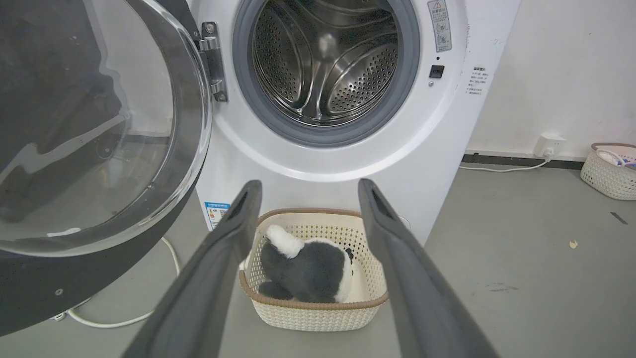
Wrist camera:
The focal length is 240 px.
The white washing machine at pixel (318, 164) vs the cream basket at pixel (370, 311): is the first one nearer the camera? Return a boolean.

false

